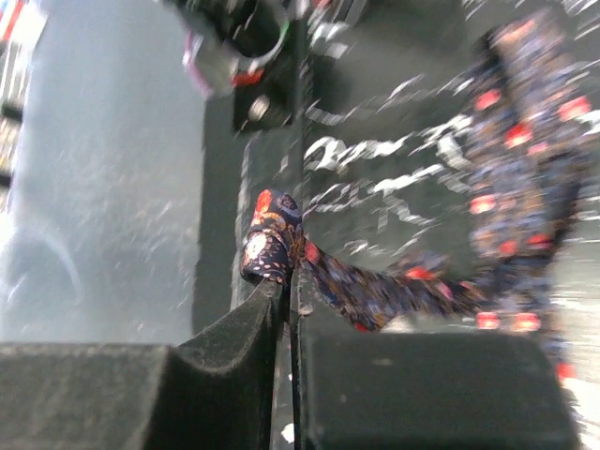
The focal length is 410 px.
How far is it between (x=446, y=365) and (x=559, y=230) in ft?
0.98

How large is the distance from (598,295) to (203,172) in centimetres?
36.7

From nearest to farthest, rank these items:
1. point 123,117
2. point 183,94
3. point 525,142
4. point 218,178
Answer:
point 525,142 < point 218,178 < point 183,94 < point 123,117

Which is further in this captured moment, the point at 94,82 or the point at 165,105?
the point at 94,82

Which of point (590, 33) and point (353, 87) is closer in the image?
point (590, 33)

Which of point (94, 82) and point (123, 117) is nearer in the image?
point (123, 117)

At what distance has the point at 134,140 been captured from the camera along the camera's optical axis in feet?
1.68

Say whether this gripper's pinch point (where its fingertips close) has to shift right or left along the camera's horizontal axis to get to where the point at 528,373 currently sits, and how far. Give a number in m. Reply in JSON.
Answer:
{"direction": "right", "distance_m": 0.023}

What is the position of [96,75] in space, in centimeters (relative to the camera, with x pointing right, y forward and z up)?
(-28.9, 58.0, 21.2)

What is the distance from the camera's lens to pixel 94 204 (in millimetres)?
523

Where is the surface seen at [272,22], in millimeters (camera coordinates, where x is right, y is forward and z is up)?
(-27, 392, 195)

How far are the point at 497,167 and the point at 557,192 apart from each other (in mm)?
44

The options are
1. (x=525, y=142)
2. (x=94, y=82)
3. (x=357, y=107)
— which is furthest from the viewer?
(x=94, y=82)

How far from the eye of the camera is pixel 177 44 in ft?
1.67

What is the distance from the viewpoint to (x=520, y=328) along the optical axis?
277mm

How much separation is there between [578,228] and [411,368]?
30.4 centimetres

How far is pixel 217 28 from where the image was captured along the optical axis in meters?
0.35

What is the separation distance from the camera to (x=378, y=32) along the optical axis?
377mm

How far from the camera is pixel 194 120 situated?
1.531ft

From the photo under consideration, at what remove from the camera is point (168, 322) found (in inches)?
16.72

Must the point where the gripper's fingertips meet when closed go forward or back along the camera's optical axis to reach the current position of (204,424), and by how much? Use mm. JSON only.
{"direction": "back", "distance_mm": 97}

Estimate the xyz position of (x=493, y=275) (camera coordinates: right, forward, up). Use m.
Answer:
(0.141, 0.291, -0.036)

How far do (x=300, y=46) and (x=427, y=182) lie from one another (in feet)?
0.66

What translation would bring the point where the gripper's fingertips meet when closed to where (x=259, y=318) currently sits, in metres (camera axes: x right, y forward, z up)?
(-0.005, -0.053, -0.003)

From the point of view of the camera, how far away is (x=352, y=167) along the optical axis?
14.26 inches

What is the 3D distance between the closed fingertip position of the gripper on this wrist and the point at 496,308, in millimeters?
204

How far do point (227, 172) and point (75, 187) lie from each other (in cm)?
25.8
